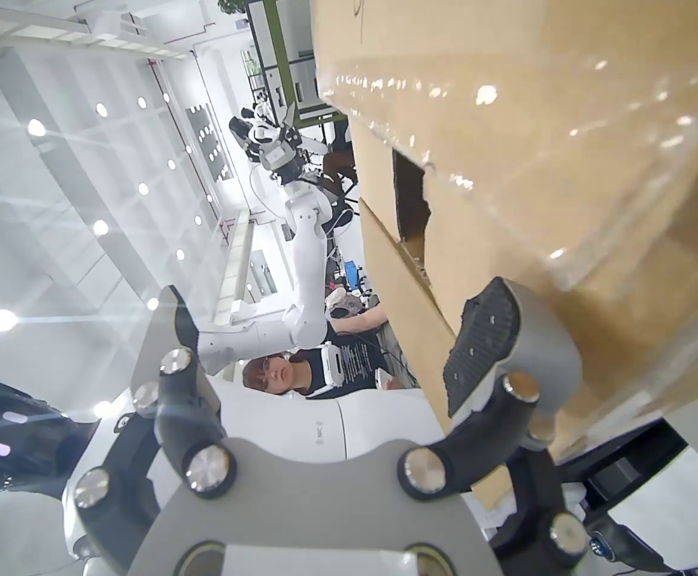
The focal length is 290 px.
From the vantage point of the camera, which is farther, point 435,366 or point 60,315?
point 60,315

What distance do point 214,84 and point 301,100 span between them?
5.829 m

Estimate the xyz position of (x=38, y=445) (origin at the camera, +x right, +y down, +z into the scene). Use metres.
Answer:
(-0.509, 0.263, 0.406)

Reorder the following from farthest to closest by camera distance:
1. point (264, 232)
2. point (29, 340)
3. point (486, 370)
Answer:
point (264, 232) → point (29, 340) → point (486, 370)

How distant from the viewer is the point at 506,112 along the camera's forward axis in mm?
81

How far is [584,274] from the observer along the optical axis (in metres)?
0.078

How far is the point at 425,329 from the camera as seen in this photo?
0.727ft

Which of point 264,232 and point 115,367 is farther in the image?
point 264,232

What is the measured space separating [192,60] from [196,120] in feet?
4.020

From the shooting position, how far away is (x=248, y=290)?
6663 mm

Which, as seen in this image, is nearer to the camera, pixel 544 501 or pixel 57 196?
pixel 544 501

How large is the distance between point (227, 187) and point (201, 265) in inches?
79.21

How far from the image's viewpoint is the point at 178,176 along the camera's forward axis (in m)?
5.790

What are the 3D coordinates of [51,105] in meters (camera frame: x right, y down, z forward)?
(-4.241, -2.596, 3.331)

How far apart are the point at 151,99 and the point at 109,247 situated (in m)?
3.393

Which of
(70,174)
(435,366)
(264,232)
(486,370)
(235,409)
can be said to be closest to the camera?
(486,370)

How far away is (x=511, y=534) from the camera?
0.218 ft

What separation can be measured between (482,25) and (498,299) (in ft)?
0.271

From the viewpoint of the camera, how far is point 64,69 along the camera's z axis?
350.2 centimetres

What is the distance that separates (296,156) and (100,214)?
5.219 m

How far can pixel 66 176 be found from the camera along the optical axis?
140.94 inches

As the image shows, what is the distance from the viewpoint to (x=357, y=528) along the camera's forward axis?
1.97 inches

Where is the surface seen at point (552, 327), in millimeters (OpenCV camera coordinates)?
(54, 11, 77)
